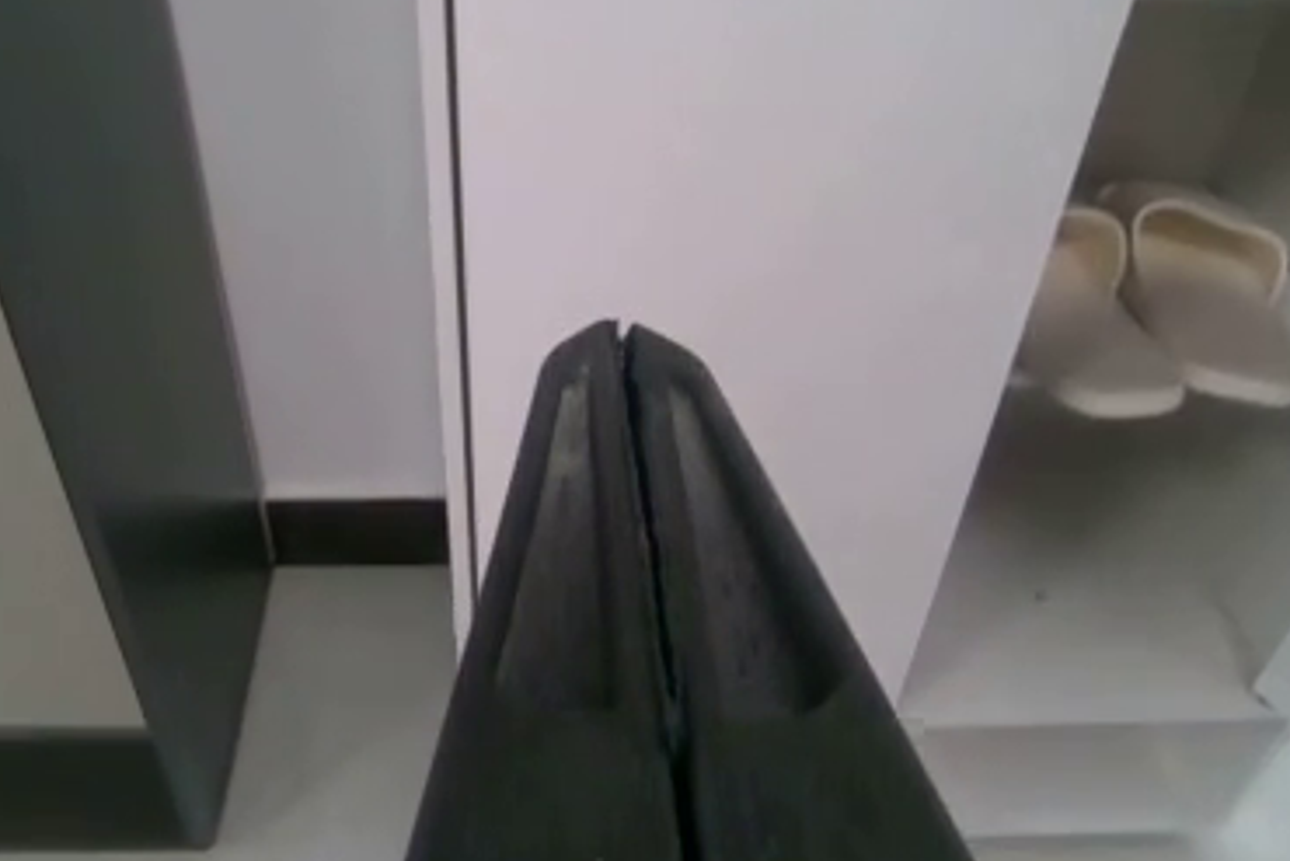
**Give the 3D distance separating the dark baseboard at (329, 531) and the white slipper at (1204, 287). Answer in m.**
About 0.636 m, straight-line.

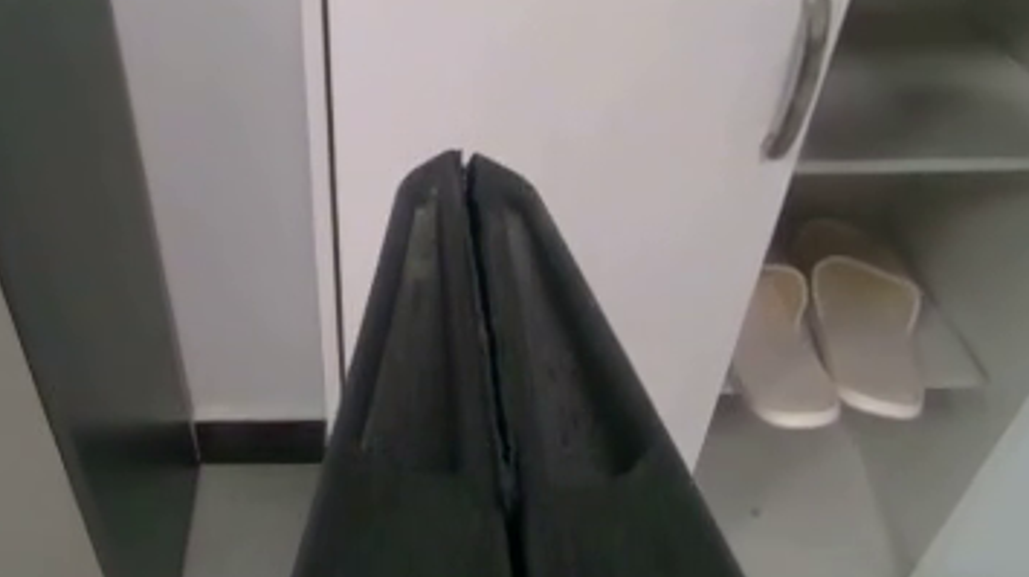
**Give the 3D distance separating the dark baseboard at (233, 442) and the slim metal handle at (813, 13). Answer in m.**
About 0.801 m, straight-line.

